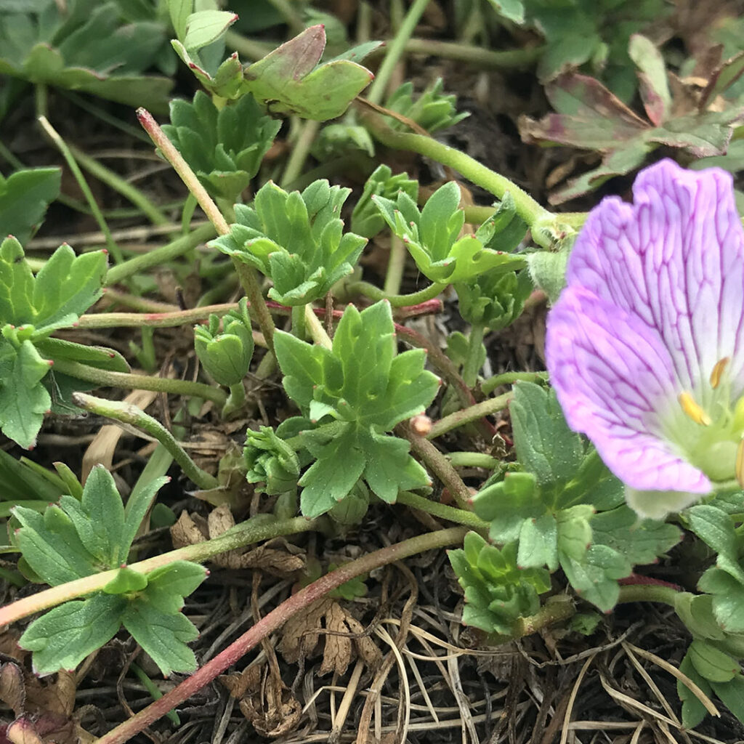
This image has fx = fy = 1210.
Planning a pinch grasp: is the young leaf cluster at x=565, y=507 narrower than the 3 centimetres finger gap? True or false?
true
Say the depth of the green stem at x=213, y=218. I need it in cm.
9.7
What width must the gripper clear to close on the green stem at x=213, y=218 in cm?
0.1
Find the depth of the dry grass blade at x=678, y=676. I need it in cm.
9.5
